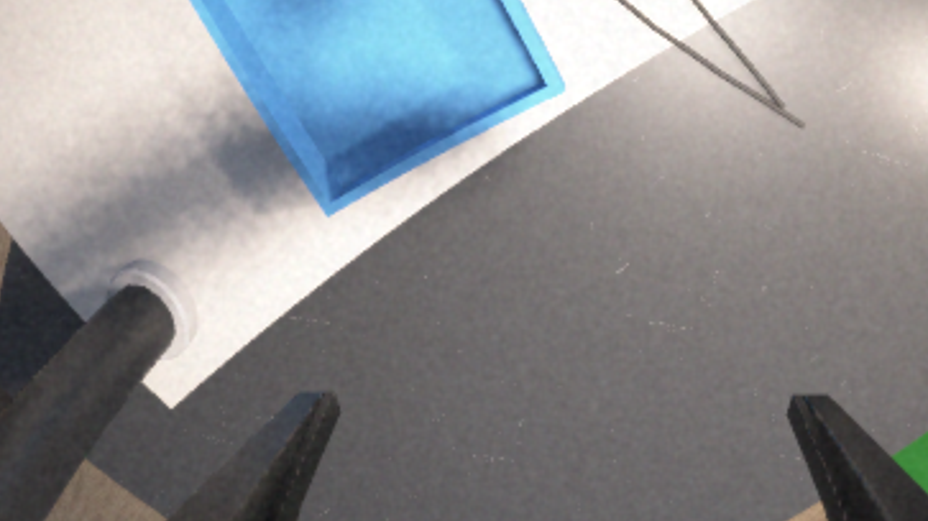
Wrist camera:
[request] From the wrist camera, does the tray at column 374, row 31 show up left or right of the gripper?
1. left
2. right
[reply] 1
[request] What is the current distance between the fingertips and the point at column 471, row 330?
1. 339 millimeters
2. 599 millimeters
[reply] 1
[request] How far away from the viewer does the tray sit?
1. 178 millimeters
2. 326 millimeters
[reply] 2
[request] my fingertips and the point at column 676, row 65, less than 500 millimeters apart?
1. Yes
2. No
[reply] 1
